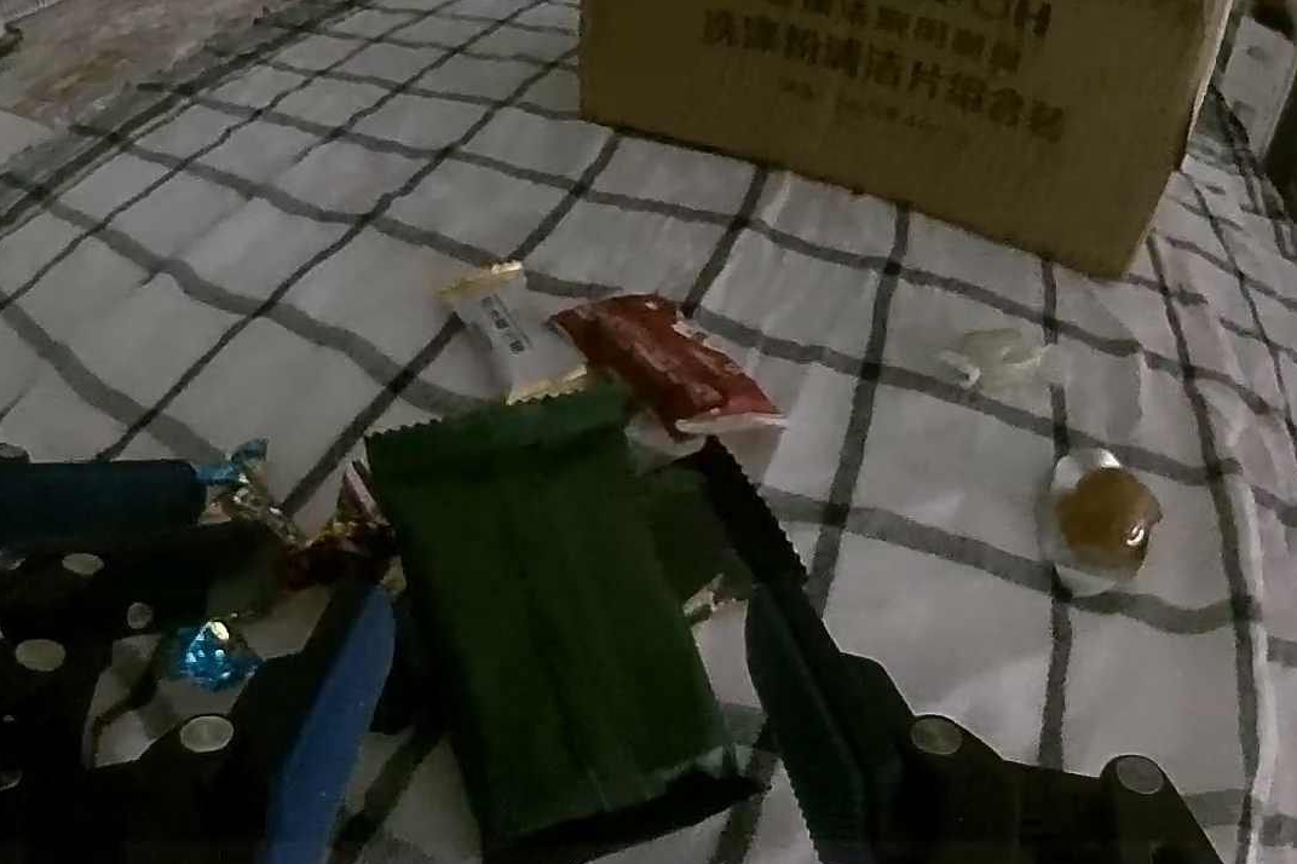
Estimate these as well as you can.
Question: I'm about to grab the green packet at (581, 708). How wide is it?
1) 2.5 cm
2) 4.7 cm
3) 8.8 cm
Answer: 2

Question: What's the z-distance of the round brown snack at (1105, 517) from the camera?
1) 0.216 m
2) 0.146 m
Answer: 2

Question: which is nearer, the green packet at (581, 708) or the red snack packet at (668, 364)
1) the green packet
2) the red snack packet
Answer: 1

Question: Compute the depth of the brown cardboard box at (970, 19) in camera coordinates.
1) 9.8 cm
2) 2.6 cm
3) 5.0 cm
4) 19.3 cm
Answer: 4

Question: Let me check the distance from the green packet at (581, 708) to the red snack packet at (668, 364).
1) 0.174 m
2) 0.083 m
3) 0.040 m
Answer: 2

